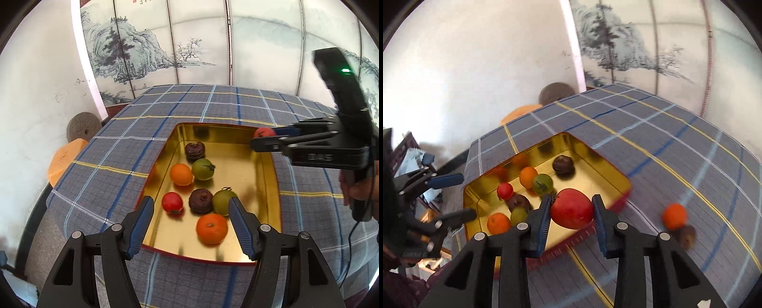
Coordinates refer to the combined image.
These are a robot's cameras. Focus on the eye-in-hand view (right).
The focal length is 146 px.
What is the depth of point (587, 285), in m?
0.129
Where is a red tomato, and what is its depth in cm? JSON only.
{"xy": [573, 208], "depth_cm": 10.5}
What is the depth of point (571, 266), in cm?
15.2
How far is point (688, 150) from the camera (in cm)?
25.0
